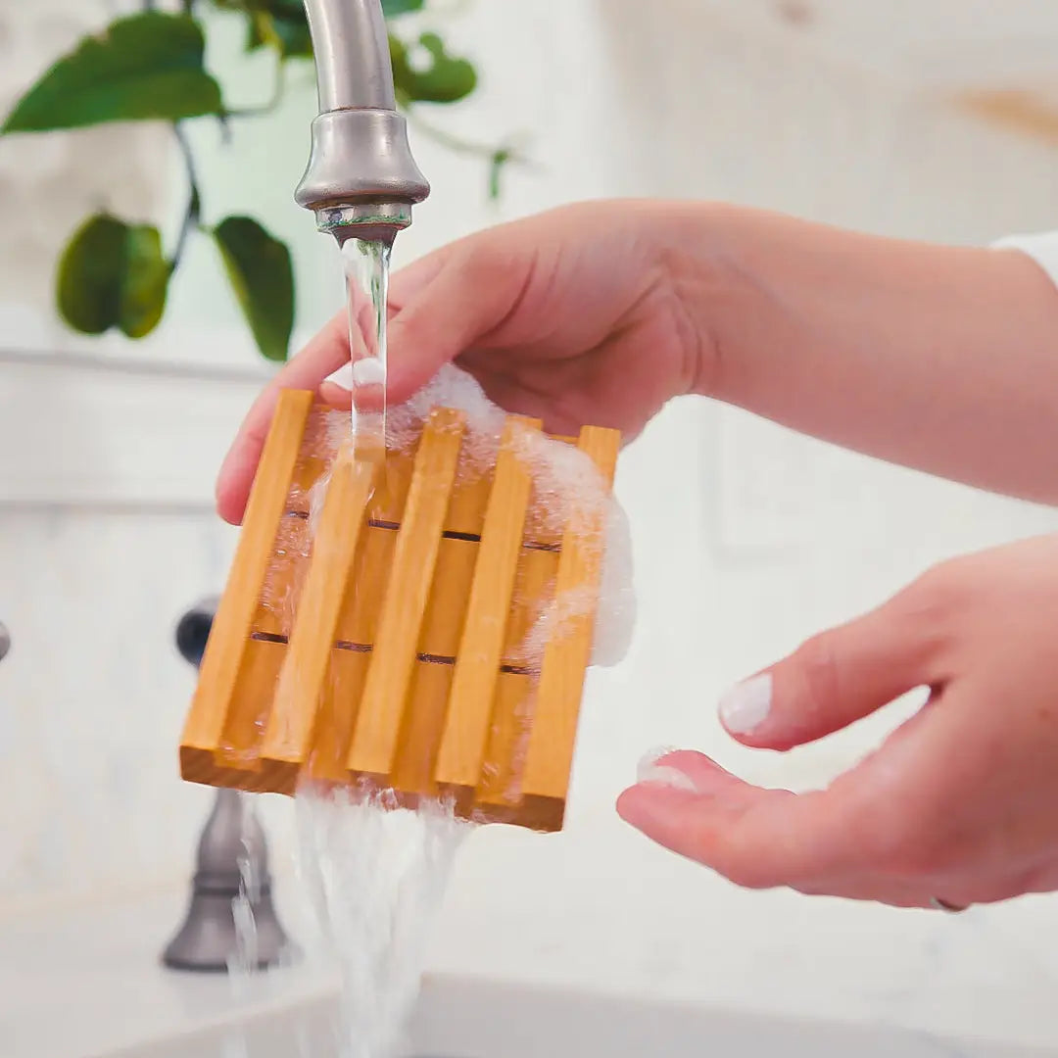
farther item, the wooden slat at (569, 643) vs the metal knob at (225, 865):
the metal knob
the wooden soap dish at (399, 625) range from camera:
40.9cm
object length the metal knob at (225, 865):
11.1cm
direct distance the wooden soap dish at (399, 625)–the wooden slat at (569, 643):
3.9cm
